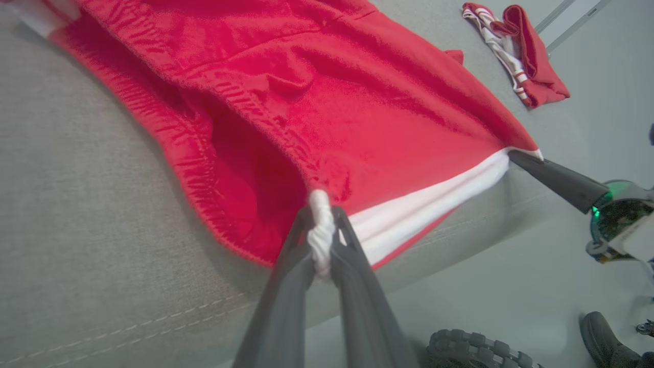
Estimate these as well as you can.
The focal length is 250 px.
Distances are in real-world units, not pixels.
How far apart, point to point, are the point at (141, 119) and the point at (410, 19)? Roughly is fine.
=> 11 inches.
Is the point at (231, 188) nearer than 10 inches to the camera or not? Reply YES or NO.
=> YES.
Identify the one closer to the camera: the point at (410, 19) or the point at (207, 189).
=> The point at (207, 189).
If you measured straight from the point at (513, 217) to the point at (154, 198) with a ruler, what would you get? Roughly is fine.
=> 12 inches.
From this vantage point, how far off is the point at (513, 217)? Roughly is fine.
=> 10 inches.
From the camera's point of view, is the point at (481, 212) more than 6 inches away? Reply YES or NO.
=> YES.
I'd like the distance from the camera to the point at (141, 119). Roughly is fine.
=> 5 inches.
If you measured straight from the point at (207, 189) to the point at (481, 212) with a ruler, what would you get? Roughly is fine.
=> 9 inches.
